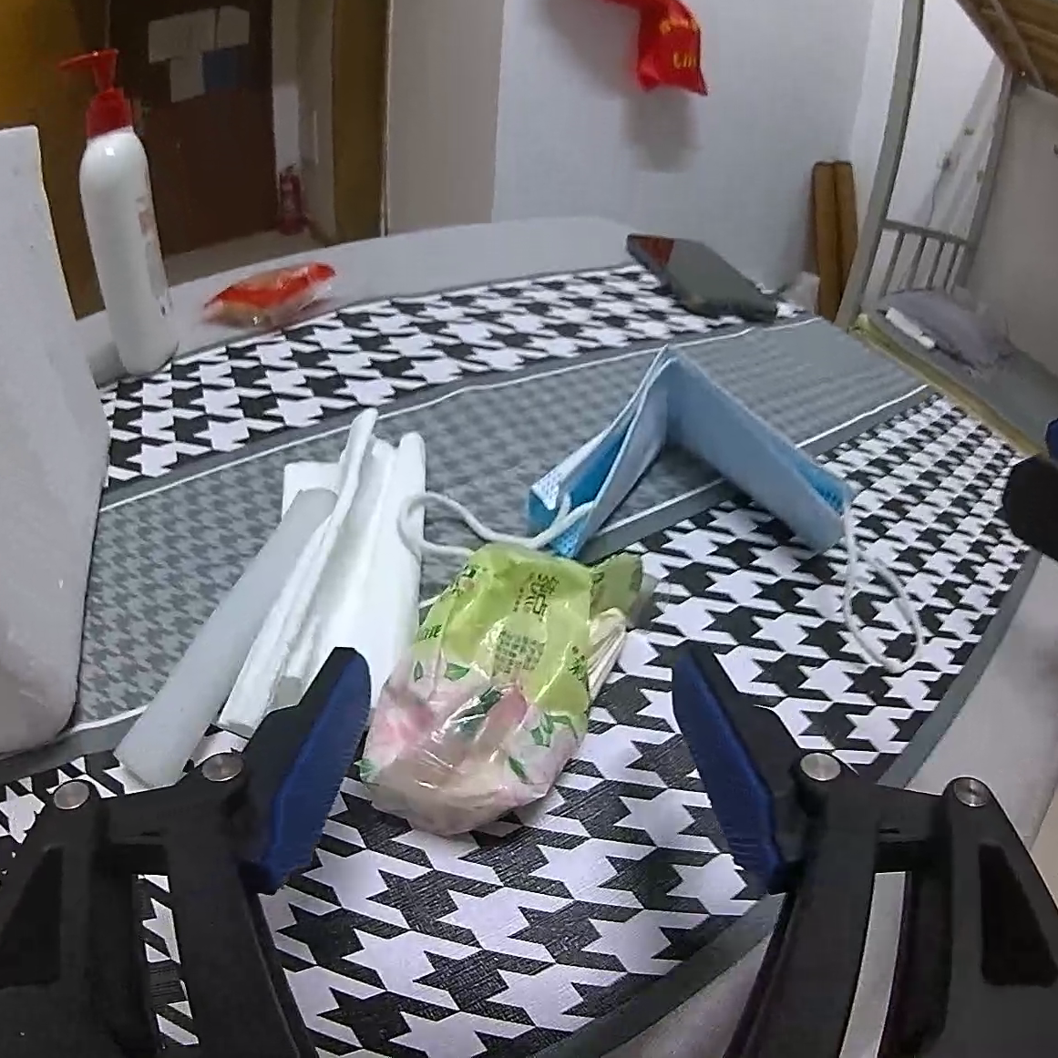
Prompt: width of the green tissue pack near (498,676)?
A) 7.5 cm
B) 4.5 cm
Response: B

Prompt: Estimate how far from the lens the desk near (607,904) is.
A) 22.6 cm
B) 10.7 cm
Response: B

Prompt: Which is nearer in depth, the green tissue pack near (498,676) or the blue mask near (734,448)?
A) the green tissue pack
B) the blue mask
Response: A

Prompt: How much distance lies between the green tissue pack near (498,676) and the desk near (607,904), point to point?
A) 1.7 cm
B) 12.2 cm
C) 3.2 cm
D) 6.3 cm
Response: D

